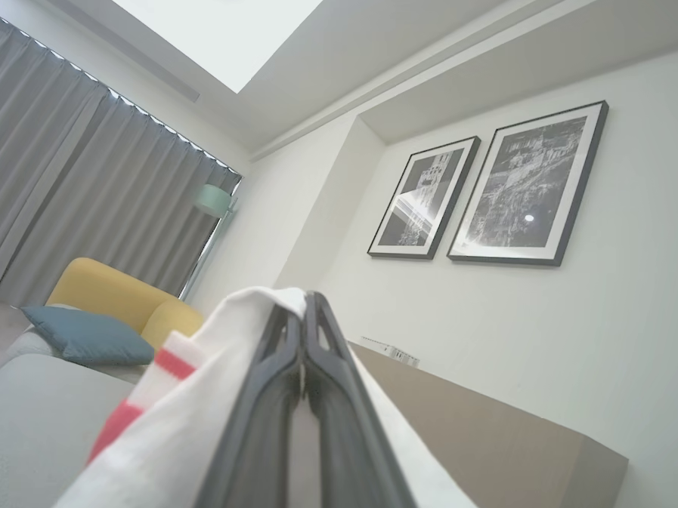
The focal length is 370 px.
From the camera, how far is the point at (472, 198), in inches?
63.1 in
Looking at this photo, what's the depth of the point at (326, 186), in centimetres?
219.8 cm
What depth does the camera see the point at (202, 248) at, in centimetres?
371.0 cm
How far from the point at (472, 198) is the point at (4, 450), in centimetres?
167.5 cm
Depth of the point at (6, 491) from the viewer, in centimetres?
53.8 cm
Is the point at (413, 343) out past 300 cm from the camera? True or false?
False
